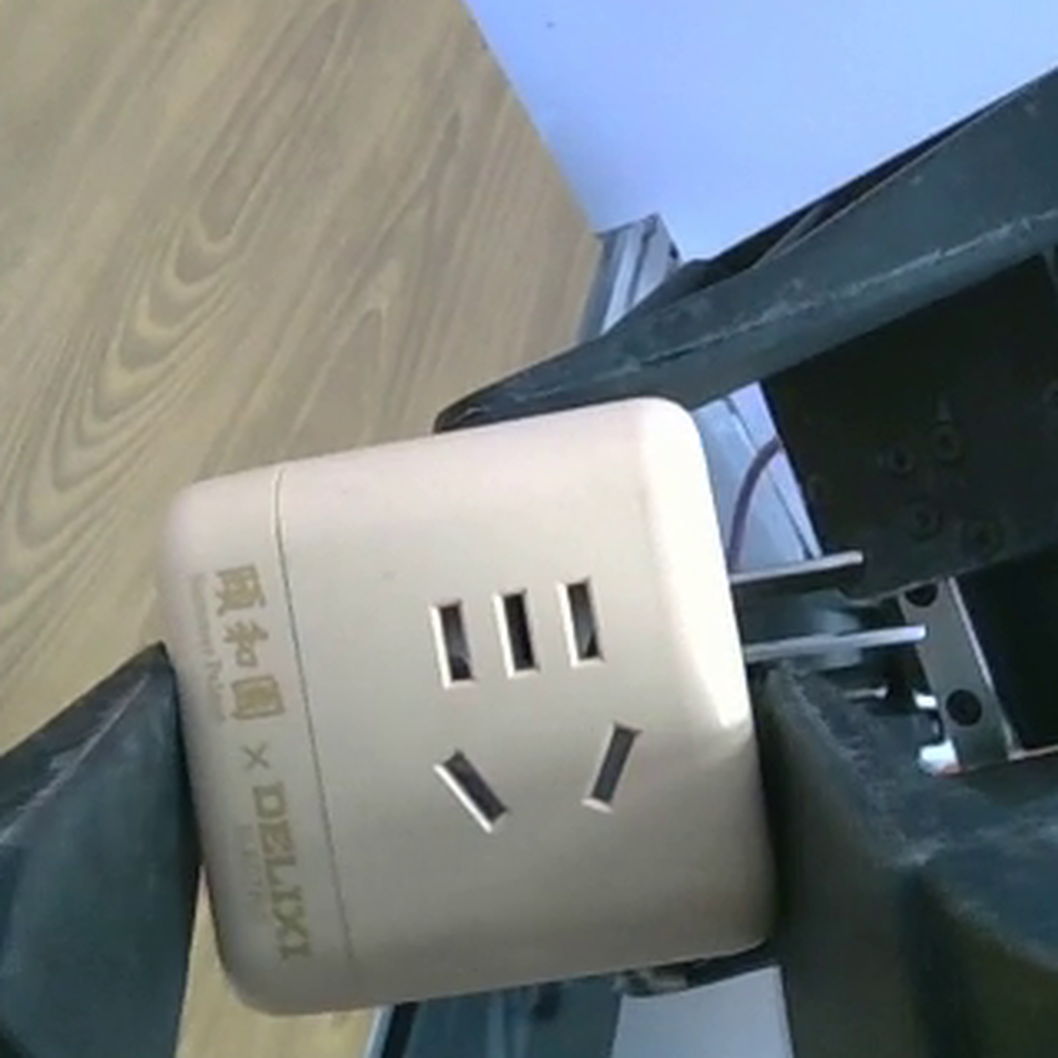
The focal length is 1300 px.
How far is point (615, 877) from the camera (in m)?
0.13
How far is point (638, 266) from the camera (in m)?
0.72
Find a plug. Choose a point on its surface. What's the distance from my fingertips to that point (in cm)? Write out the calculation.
Where the fingertips would meet: at (492, 680), depth ≈ 14.9 cm
Plug: at (472, 727), depth ≈ 12.9 cm
Forward = object depth - fingertip depth = 12.9 - 14.9 = -2.0 cm
Right of the fingertips ≈ -0.1 cm
Down from the fingertips ≈ 0.2 cm
Distance = √(forward² + right² + down²) = √((-2.0)² + (-0.1)² + 0.2²) = 2.0 cm
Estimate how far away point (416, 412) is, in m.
0.50
